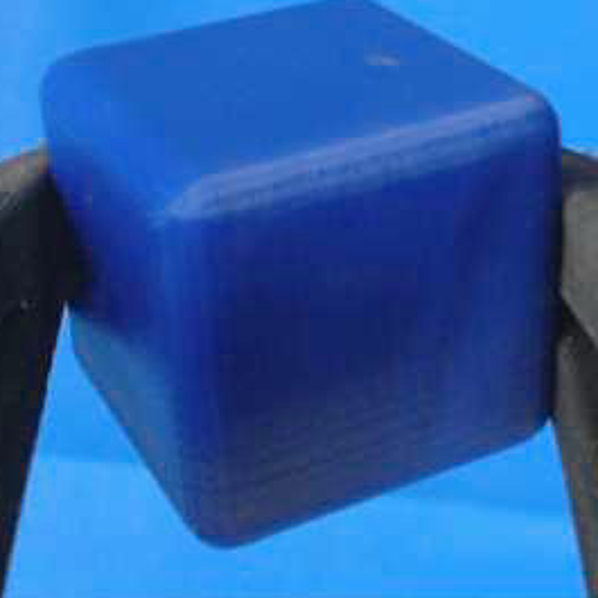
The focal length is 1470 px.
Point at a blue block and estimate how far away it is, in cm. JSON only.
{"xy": [310, 258], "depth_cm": 12.3}
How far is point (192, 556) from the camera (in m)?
0.298
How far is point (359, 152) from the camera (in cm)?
12.3
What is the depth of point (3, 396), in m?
0.132
